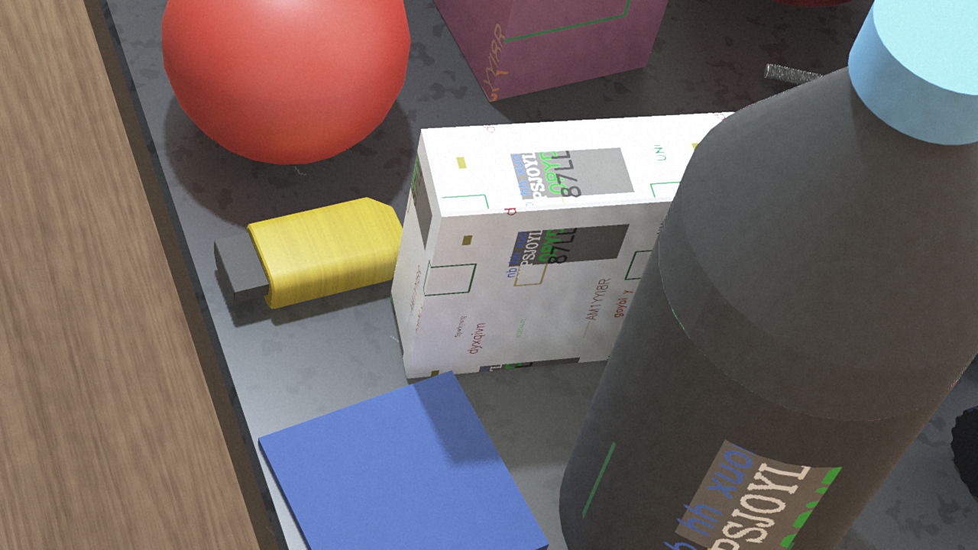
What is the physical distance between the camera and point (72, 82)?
1404mm

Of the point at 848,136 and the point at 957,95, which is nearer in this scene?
the point at 957,95

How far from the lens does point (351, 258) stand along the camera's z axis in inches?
17.40

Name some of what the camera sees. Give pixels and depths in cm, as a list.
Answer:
- box (532,238): 39.5 cm

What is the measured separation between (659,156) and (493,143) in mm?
42

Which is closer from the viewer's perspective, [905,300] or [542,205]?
[905,300]

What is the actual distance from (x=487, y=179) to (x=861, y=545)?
0.474 feet

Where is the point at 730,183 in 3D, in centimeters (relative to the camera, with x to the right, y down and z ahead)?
(4.7, -1.8, 31.1)

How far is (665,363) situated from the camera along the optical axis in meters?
0.34

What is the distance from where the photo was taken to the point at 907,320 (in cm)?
30.1

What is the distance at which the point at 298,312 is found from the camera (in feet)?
1.46

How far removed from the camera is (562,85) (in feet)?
1.68

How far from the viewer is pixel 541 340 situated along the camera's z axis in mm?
436

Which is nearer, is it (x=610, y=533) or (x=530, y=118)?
(x=610, y=533)

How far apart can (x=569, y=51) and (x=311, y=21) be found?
0.10 m

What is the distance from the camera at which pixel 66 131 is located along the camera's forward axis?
137.2 centimetres

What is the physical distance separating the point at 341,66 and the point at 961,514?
8.21 inches

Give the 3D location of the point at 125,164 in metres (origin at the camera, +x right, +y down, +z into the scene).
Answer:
(-0.307, -0.093, 1.361)
